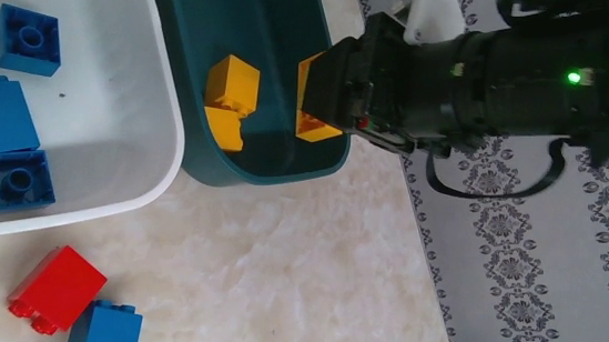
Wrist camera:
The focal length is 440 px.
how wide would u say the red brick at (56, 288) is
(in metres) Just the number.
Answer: 0.035
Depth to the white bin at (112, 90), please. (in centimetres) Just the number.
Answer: 31.0
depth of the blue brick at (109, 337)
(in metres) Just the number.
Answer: 0.256
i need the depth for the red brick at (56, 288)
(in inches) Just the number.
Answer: 9.5
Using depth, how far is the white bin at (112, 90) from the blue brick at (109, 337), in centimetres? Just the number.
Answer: 17.0
